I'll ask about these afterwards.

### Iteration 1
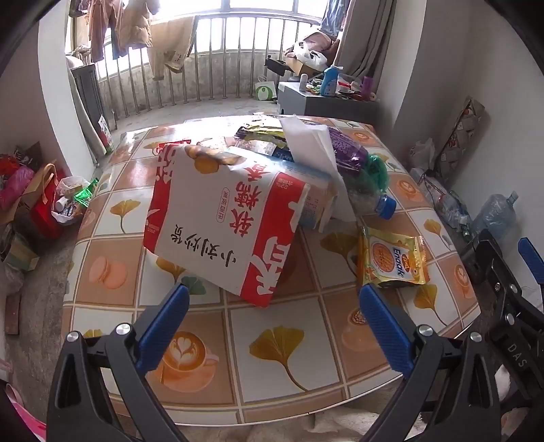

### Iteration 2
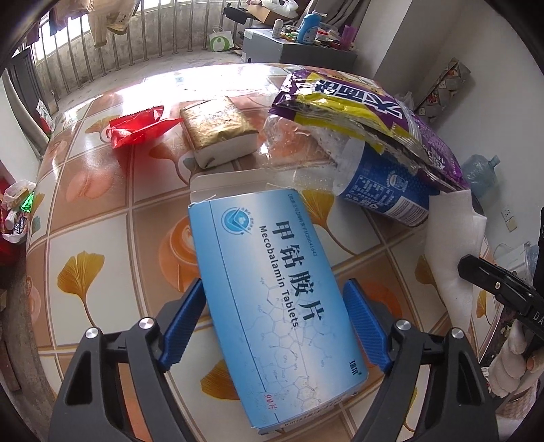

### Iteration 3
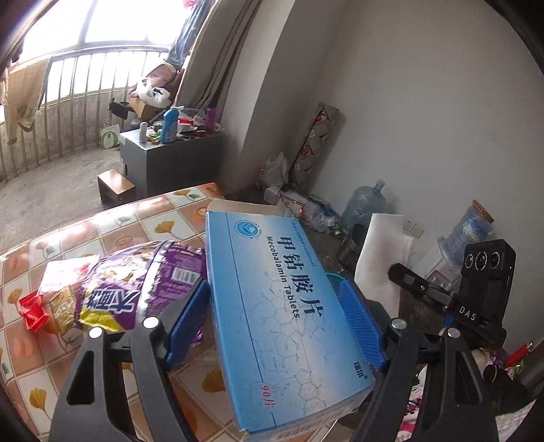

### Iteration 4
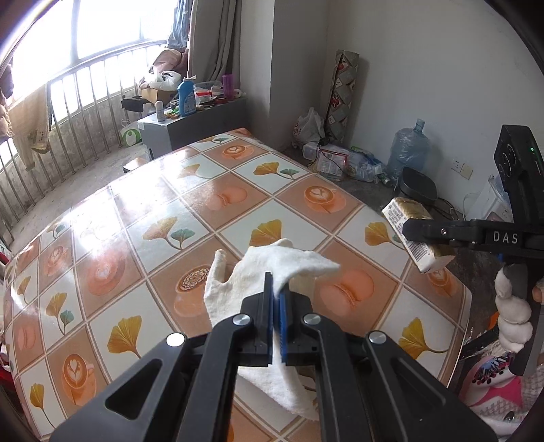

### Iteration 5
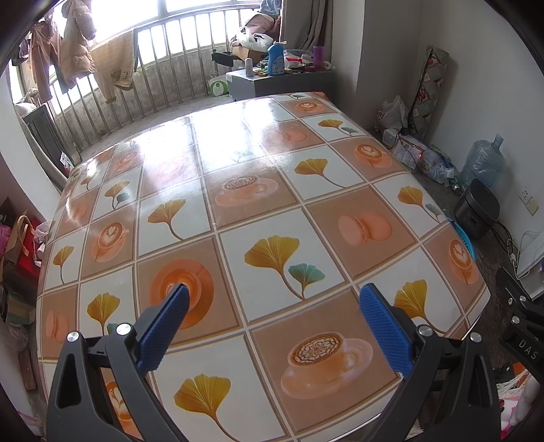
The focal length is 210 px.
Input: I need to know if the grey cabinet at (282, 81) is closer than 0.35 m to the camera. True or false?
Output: false
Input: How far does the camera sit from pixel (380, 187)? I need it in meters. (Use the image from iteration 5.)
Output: Pixel (380, 187) sits about 0.238 m away.
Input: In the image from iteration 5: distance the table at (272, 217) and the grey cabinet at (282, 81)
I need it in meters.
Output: Close to 0.985 m.
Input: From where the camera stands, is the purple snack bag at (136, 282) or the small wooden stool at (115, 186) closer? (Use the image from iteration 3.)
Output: The nearer one is the purple snack bag.
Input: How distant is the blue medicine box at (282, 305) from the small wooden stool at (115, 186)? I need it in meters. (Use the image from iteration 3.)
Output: approx 1.159 m
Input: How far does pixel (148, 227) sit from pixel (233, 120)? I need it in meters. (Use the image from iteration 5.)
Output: They're about 0.265 m apart.
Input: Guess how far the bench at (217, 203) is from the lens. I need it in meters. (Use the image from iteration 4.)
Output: 0.278 m.
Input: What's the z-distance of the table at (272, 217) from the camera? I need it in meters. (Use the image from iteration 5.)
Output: Roughly 0.217 m from the viewpoint.
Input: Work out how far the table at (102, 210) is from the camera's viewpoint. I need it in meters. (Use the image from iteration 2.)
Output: About 0.135 m.
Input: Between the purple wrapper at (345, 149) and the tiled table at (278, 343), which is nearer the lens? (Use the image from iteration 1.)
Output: The tiled table, by the look of it.
